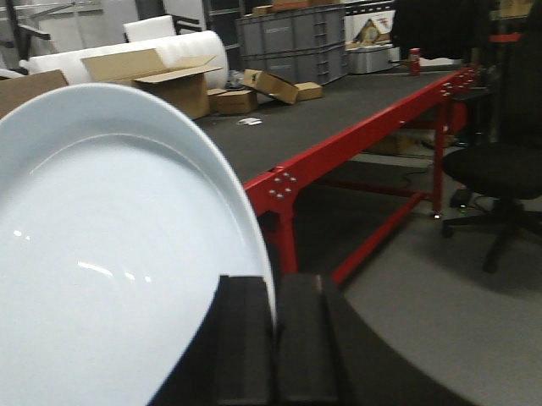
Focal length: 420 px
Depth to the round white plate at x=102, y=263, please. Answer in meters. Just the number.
0.179
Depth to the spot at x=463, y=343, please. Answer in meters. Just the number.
1.478
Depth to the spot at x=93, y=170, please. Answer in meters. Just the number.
0.190
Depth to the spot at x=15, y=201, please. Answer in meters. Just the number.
0.192
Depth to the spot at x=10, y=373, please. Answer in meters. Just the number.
0.171
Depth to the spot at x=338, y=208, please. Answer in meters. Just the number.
2.552
